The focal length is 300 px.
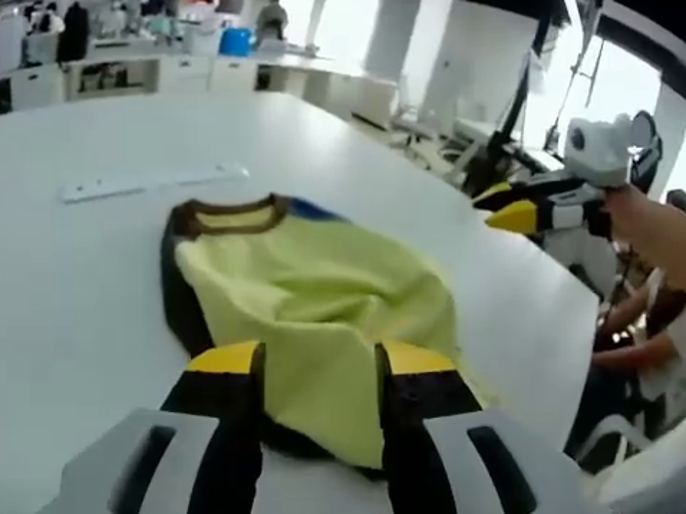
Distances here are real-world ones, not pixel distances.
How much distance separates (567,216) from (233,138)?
0.576m

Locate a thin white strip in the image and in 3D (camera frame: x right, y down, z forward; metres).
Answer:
(155, 183), at (-0.264, -0.098, 0.363)

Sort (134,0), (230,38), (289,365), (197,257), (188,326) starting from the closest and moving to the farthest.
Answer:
(289,365)
(188,326)
(197,257)
(230,38)
(134,0)

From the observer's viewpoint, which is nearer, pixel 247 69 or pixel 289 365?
pixel 289 365

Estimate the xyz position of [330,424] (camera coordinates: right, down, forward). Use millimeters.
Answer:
(-6, 113, 183)

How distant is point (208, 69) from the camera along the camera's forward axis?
69.02 inches

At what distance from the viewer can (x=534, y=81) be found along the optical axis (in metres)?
0.569

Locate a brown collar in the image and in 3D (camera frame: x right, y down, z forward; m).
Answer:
(227, 216), at (-0.140, -0.048, 0.349)

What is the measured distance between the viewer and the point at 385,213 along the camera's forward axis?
0.473 metres

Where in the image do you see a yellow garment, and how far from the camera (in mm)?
(306, 295), 282 mm

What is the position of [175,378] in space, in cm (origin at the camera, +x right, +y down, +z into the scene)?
(-11.9, 9.4, 18.8)

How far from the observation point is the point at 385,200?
0.508 m

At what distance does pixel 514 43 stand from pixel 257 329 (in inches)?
189.96

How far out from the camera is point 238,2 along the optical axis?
11.695 feet

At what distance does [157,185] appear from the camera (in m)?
0.359

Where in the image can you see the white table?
[5,295]

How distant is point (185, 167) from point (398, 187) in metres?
0.383

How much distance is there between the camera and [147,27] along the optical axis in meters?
3.345

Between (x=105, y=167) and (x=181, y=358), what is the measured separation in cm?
35.9

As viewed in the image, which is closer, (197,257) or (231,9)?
(197,257)

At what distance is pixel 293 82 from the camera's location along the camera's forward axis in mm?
2863
